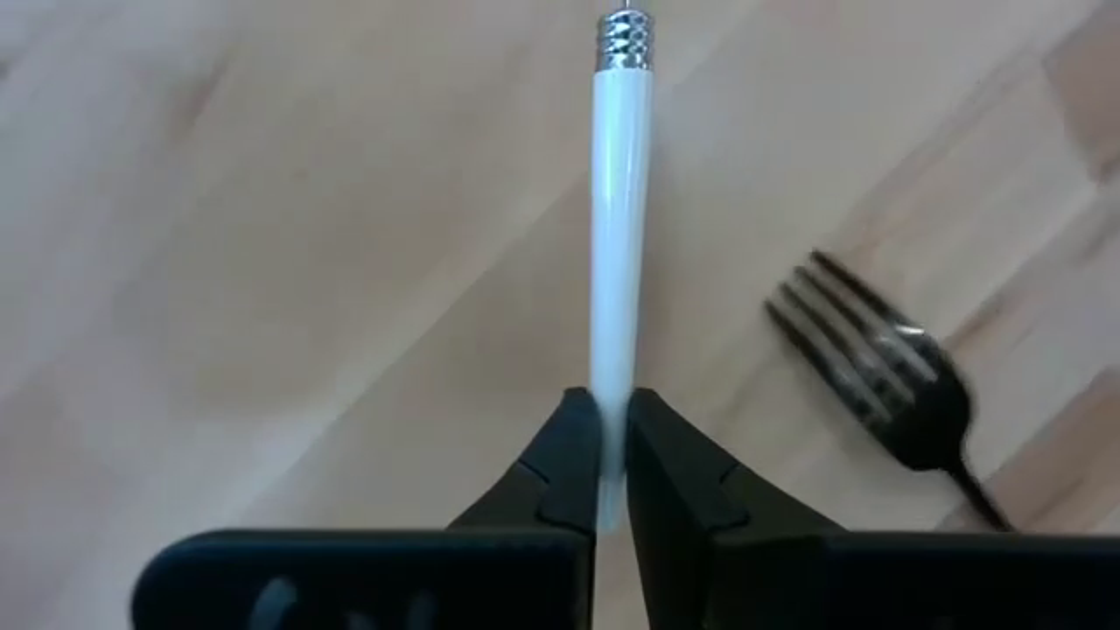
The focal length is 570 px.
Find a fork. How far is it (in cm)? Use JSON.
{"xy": [877, 357], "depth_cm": 12.5}
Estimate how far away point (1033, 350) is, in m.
0.142
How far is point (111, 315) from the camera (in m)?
0.098
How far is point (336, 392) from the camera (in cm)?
11.0
